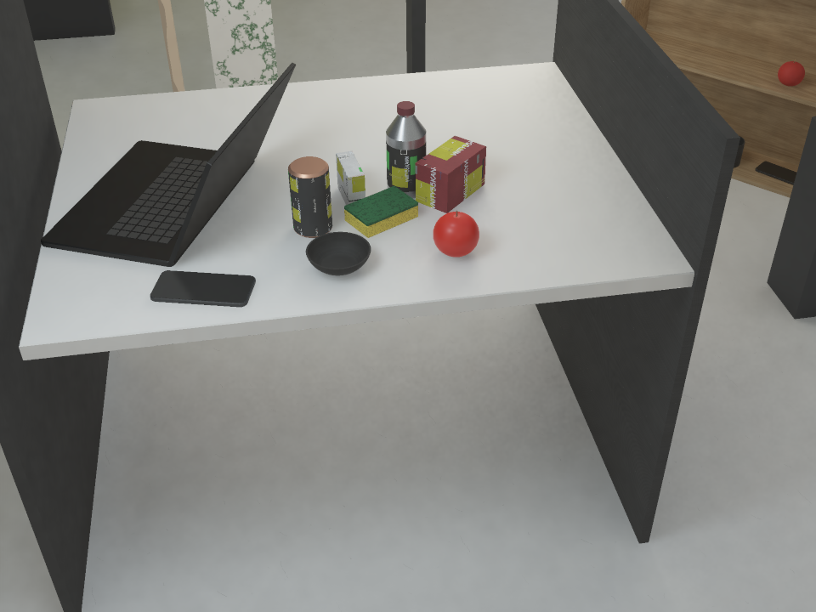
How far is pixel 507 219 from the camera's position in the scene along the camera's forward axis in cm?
168.7

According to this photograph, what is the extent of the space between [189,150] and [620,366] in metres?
0.938

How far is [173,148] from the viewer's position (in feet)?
6.120

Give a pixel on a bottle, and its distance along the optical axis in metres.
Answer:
(405, 148), 1.678 metres

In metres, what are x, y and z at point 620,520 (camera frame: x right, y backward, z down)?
(0.433, -2.015, 0.438)

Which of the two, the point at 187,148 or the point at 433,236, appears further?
the point at 187,148

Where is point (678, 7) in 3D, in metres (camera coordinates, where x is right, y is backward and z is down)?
(0.847, -3.087, -0.935)

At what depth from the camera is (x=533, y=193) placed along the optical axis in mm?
1753

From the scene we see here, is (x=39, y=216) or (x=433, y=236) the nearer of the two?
(x=433, y=236)

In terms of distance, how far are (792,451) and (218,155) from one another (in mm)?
1431

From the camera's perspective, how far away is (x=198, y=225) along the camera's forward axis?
63.67 inches

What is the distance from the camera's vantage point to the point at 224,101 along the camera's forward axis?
2042mm

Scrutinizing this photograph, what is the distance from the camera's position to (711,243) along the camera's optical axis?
4.988 feet

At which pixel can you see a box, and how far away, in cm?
(349, 178), 166.5 cm

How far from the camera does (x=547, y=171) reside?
1.812 metres

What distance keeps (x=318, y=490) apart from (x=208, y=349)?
21.55 inches

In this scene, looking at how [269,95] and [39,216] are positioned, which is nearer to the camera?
[269,95]

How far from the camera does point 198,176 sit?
1782 millimetres

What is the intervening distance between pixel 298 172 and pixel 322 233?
118mm
